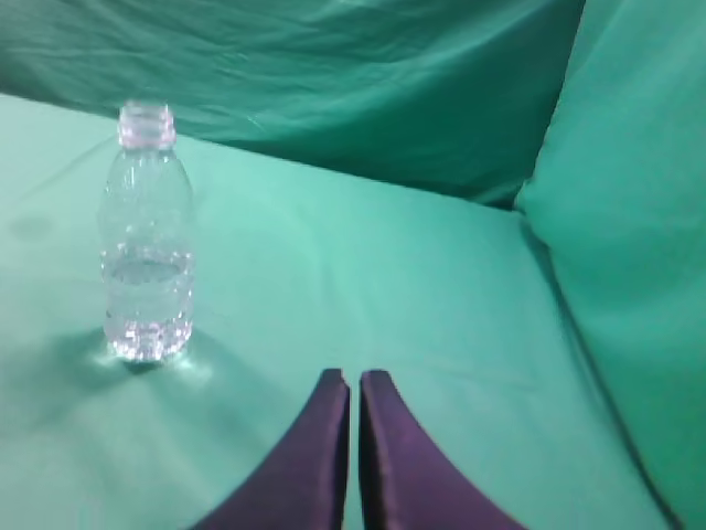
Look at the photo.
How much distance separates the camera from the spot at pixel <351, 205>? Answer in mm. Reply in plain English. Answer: The picture puts the spot at pixel <351, 205> at a depth of 645 millimeters.
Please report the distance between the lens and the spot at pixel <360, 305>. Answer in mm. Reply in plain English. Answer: The spot at pixel <360, 305> sits 483 millimeters from the camera.
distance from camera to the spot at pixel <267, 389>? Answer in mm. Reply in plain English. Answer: From the lens, the spot at pixel <267, 389> is about 384 millimeters away.
